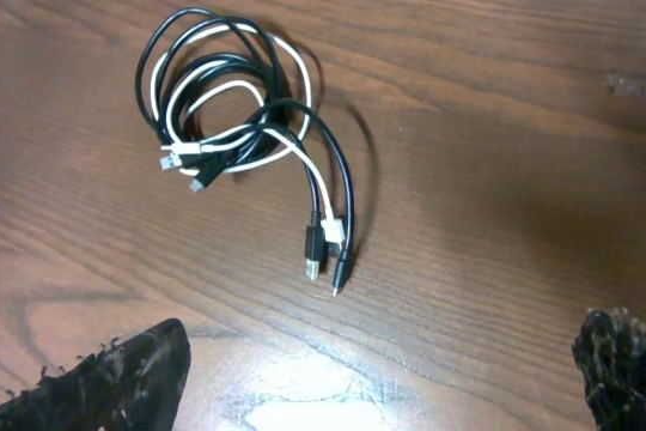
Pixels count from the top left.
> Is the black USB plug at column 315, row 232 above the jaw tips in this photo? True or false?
true
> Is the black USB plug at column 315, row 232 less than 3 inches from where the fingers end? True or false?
false
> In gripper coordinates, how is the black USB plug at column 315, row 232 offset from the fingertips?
left by 1.5 inches, then down by 1.6 inches, then forward by 5.7 inches
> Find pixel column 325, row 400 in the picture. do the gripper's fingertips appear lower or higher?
higher
